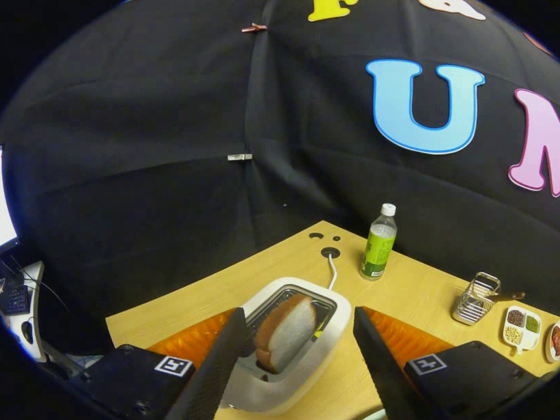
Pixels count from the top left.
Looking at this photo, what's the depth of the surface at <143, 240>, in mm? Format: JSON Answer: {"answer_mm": 682}
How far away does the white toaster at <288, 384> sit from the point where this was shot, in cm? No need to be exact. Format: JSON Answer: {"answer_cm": 14}
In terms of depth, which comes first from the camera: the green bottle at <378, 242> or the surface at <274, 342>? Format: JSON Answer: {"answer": "surface at <274, 342>"}
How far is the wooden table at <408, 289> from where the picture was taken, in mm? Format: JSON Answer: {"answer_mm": 445}
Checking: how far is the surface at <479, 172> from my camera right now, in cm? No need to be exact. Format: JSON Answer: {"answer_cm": 39}
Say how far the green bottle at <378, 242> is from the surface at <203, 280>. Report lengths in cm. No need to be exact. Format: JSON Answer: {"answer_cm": 43}
